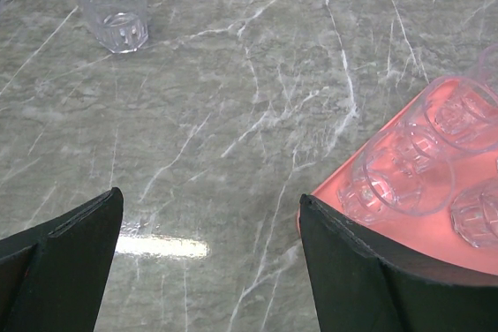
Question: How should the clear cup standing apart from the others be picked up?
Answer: Gently, without squeezing too hard.

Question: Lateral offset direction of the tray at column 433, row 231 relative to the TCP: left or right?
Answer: right

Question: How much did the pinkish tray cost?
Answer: Can't tell from a photo.

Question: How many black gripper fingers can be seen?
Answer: There are two black gripper fingers.

